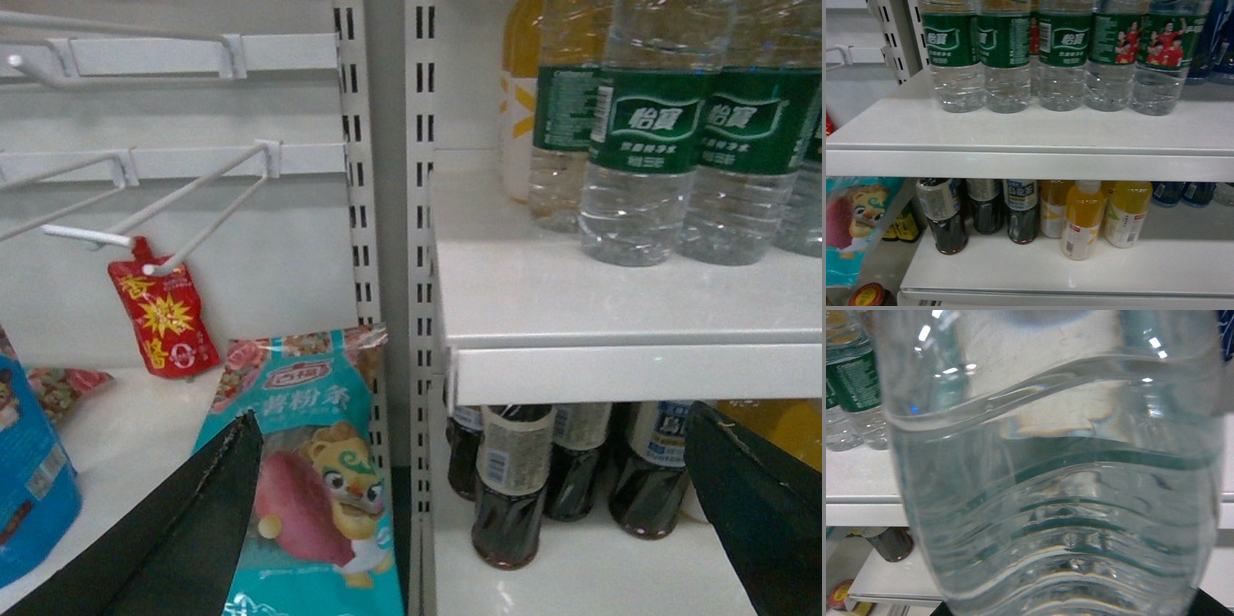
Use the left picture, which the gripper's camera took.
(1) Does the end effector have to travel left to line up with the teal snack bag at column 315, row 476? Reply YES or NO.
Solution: YES
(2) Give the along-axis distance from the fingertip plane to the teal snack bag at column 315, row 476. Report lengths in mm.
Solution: ~237 mm
